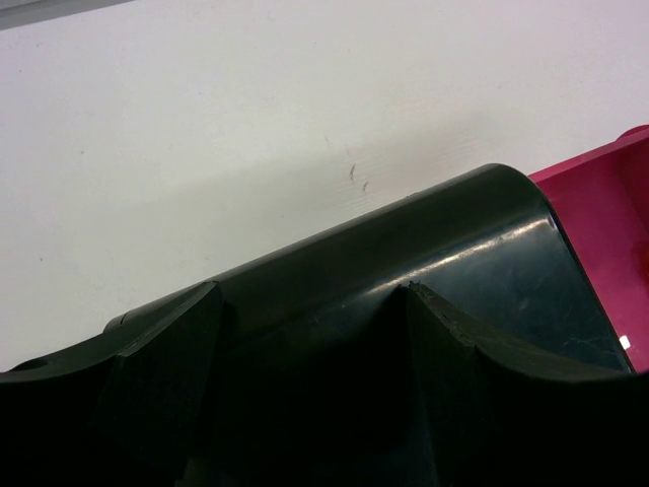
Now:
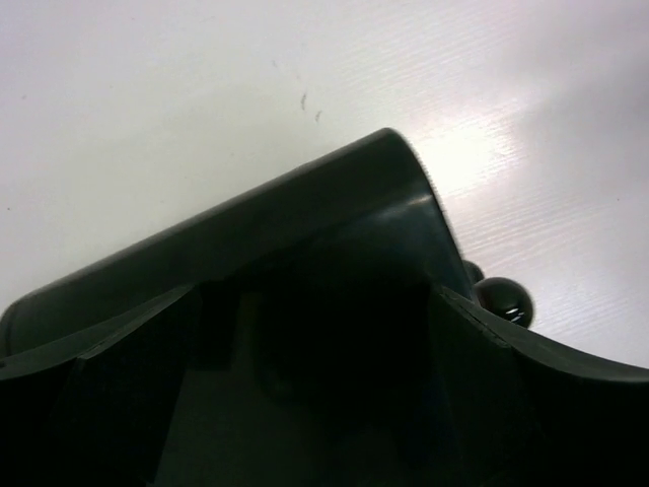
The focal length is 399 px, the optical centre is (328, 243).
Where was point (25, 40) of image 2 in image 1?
[95, 105]
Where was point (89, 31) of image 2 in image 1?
[156, 101]
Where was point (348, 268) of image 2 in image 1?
[480, 282]
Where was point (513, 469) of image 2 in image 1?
on the gripper
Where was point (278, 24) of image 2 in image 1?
[331, 106]
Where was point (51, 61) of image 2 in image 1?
[115, 123]
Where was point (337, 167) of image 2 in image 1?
[456, 191]
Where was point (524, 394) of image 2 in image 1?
on the gripper
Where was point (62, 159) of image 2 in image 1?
[108, 213]
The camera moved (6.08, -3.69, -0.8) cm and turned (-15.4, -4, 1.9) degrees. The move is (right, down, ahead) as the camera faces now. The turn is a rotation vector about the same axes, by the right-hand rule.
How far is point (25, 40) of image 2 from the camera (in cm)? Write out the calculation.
In image 1: (95, 105)
Lens distortion: small
Without the rotation = (95, 105) rotated by (15.4, 4, -1.9) degrees = (95, -13)
Disparity in x = 95 - 25 = 70 px
Pixels from centre = 95 - 328 = -233 px
Depth = (focal length · move right - pixels from centre · move ahead) / disparity = (399 · 6.08 - (-233) · (-0.8)) / 70 = (2425.92 - 186.4) / 70 = 2239.52 / 70 = 32.0 cm
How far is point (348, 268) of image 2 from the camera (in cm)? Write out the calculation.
In image 1: (480, 282)
Lens distortion: small
Without the rotation = (480, 282) rotated by (15.4, 4, -1.9) degrees = (514, 168)
Disparity in x = 514 - 348 = 166 px
Pixels from centre = 514 - 328 = 186 px
Depth = (focal length · move right - pixels from centre · move ahead) / disparity = (399 · 6.08 - 186 · (-0.8)) / 166 = (2425.92 - (-148.8)) / 166 = 2574.72 / 166 = 15.5 cm
